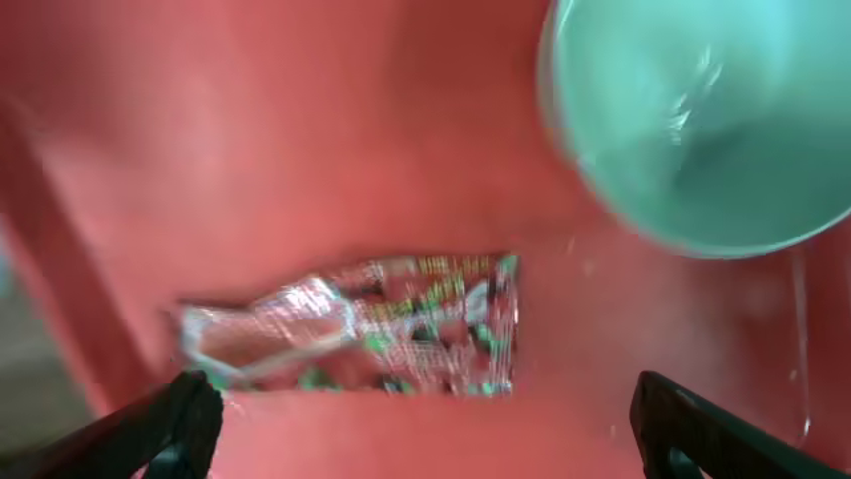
1. How far must the end effector move forward until its tips are level with the pale mint-green bowl seen at (696, 87)?
about 10.4 centimetres
2. Give me the side offset to the pale mint-green bowl seen at (696, 87), measured from the fingertips.
right: 10.5 centimetres
3. As the gripper's camera sees it, which way, up or down, to aim at the pale mint-green bowl seen at (696, 87)?
up
